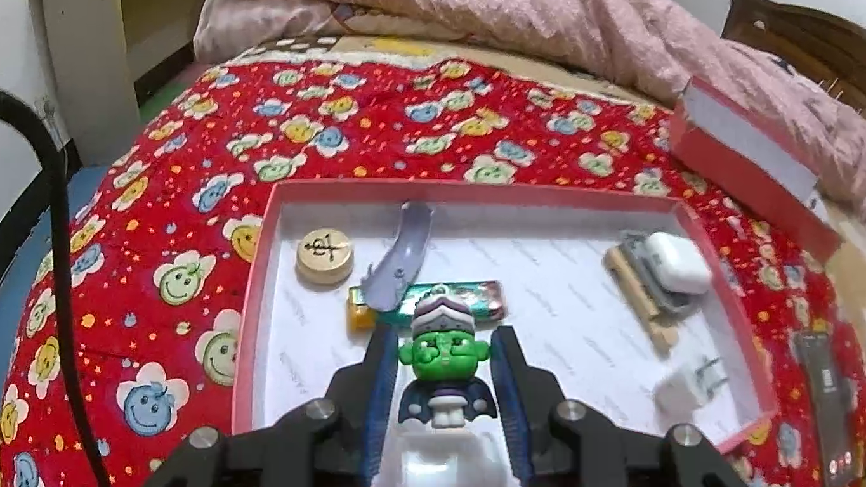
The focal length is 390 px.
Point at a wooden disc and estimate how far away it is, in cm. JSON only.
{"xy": [323, 255], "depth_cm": 19.4}
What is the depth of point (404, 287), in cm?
18.9
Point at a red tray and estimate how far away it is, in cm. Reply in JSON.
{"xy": [253, 284], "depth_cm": 15.7}
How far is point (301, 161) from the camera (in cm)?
27.3
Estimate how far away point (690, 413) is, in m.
0.176
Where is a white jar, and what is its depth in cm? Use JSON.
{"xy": [449, 482], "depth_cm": 11.1}
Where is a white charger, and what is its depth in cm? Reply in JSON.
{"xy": [688, 385], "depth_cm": 16.0}
